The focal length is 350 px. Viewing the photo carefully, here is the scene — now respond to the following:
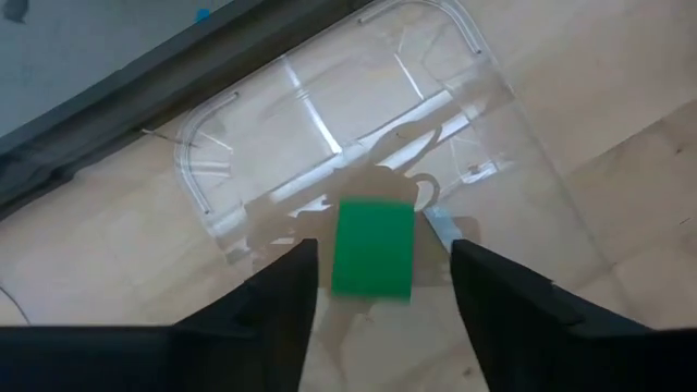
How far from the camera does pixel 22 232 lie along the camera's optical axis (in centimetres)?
15.9

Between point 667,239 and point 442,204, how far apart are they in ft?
0.33

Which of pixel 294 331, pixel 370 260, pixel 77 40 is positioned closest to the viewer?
pixel 294 331

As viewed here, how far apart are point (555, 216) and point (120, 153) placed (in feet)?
0.64

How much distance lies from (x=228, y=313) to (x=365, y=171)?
0.10 meters

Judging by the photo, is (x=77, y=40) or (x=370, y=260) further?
(x=77, y=40)

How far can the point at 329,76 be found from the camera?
0.15 m

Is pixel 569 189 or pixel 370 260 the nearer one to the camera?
pixel 370 260

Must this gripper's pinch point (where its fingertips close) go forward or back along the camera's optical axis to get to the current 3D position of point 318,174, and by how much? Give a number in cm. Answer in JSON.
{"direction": "forward", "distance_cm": 4.6}

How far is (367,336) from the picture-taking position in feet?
0.51

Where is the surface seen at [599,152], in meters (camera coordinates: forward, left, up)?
(0.154, -0.109, 0.021)

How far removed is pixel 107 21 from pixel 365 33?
0.366ft

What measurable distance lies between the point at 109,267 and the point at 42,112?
0.07 meters

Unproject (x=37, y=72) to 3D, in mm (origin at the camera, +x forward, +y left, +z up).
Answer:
(153, 137, 56)

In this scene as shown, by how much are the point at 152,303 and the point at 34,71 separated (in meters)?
0.11

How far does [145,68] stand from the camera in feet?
0.46

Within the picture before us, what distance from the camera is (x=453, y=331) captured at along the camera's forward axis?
6.10 inches

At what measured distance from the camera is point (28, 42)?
6.05 inches

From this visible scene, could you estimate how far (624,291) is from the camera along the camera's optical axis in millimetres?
154

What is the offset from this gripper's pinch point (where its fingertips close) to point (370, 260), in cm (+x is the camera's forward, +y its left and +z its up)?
(2.2, 0.3, -0.3)

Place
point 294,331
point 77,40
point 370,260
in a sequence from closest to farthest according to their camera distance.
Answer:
point 294,331, point 370,260, point 77,40

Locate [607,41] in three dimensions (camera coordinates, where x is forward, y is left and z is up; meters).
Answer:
(0.153, -0.113, 0.070)

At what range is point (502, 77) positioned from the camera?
0.15 meters

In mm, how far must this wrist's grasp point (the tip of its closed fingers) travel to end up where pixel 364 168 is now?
57

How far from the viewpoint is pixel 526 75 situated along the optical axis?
154 millimetres

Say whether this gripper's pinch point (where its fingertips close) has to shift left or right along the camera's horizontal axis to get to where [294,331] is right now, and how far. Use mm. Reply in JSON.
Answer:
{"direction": "left", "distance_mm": 23}
